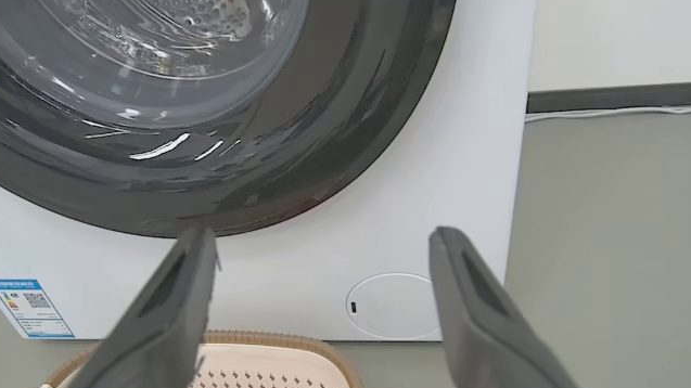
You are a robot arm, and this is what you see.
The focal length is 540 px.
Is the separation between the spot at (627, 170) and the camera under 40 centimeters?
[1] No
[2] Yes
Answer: 1
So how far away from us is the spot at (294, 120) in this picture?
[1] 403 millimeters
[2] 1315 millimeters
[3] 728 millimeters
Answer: 1
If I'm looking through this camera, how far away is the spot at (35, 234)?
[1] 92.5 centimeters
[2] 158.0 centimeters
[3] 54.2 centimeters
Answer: 3
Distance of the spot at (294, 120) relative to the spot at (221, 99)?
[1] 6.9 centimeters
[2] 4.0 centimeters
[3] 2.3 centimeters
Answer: 1
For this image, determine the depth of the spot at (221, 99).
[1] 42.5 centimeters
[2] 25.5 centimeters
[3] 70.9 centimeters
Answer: 1
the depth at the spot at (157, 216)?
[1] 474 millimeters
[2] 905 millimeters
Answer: 1
